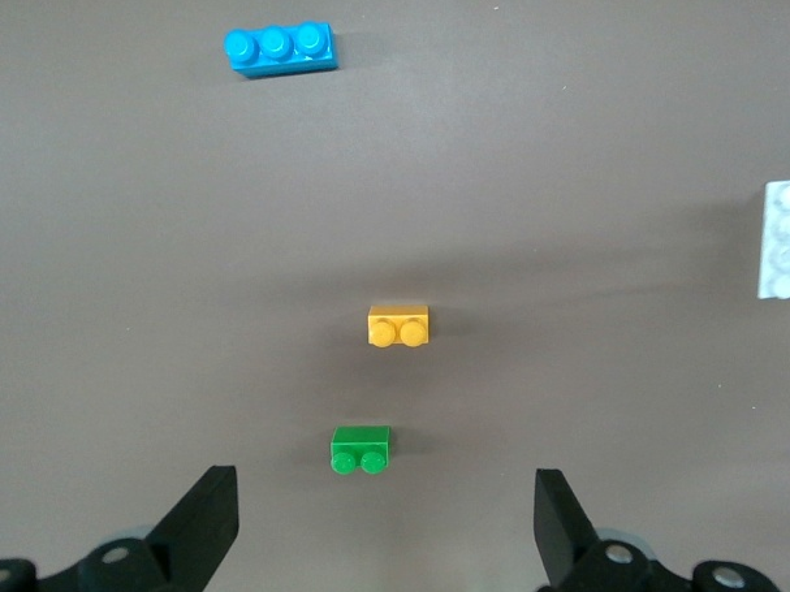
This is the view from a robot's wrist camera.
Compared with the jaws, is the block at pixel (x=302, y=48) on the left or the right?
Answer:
It's left for the block at pixel (x=302, y=48).
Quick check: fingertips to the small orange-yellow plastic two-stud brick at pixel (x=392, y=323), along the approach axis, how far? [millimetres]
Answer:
Still 352 mm.
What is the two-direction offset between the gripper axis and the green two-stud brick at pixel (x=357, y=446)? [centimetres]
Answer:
It's 5.9 cm to the left and 14.3 cm down in the gripper's frame.
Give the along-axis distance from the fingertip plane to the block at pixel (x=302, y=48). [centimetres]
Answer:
30.5 cm from the fingertips.
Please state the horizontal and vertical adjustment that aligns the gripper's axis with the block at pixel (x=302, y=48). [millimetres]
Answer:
The in-plane displacement from the gripper axis to the block at pixel (x=302, y=48) amounts to 95 mm to the left and 251 mm up.
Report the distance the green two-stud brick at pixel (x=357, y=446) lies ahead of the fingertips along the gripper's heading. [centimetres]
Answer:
The green two-stud brick at pixel (x=357, y=446): 37.5 cm.
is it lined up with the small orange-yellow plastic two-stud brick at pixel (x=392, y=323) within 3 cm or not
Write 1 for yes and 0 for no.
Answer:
1
